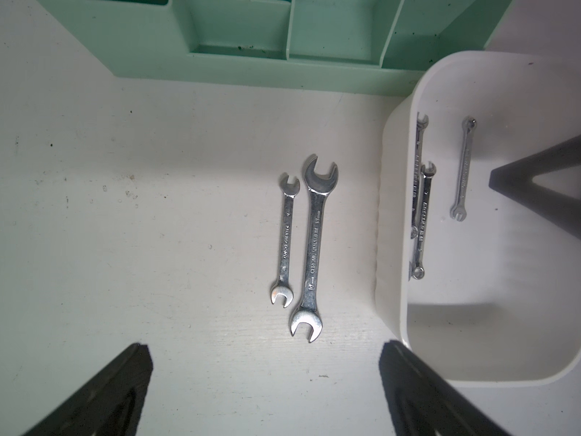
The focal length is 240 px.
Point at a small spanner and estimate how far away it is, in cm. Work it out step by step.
Location: (458, 212)
Edges: (457, 220), (469, 116)
Span in the image = √((469 - 457)² + (220 - 116)²) = 105 px
Real span ≈ 10.3 cm
Distance = focal length × real span / span in the image = 240 × 10.3 / 105 = 23.5 cm
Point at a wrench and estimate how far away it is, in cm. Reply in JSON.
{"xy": [282, 288], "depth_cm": 24.6}
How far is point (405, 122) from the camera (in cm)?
19.6
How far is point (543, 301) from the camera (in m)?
0.22
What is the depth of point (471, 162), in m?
0.26
